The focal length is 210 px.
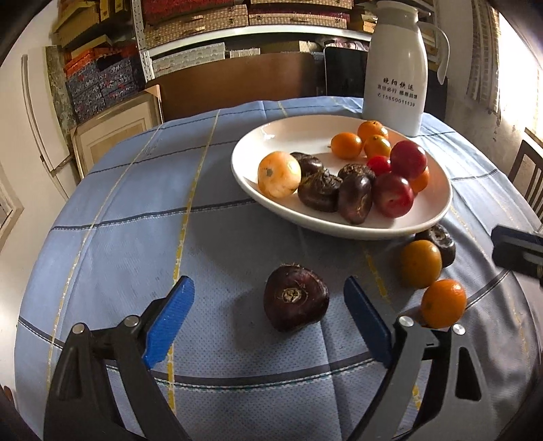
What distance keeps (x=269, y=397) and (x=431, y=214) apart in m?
0.196

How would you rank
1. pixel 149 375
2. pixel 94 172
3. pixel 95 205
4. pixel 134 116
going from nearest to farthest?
pixel 149 375
pixel 95 205
pixel 94 172
pixel 134 116

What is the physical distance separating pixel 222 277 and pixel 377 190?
146 millimetres

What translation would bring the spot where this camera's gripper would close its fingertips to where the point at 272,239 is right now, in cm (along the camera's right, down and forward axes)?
(0.3, -2.1, 4.7)

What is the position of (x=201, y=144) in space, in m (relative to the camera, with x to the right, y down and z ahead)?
(-0.118, -0.140, 0.337)

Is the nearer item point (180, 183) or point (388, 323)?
point (388, 323)

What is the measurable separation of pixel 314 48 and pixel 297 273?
1273 mm

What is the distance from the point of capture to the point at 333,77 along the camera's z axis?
0.858 metres

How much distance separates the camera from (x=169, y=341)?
0.245 feet

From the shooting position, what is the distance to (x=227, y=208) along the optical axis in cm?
21.0

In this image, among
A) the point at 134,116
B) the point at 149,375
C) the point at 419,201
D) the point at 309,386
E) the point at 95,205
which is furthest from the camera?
the point at 134,116

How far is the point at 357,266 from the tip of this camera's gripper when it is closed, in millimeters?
73

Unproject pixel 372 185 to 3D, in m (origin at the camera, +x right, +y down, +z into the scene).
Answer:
(0.090, -0.033, 0.163)

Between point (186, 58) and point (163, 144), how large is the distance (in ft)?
2.735

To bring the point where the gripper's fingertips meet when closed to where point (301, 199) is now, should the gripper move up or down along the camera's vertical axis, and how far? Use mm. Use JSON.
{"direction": "up", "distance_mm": 56}

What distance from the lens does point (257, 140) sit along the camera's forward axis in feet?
0.845

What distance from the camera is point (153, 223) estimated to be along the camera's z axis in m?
0.203

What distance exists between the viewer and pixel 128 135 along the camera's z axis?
0.860m

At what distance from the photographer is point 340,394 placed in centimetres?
8.8

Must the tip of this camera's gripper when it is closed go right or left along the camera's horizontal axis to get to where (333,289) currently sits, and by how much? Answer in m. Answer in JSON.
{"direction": "right", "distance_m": 0.047}

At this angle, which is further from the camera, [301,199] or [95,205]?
[95,205]

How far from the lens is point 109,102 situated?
0.813 meters

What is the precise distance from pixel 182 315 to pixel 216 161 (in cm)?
23.3

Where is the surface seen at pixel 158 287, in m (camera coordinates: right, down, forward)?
(-0.091, 0.053, 0.150)

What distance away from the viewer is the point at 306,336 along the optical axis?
0.390 ft

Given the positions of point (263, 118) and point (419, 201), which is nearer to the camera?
point (419, 201)

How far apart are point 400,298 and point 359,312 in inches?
2.71
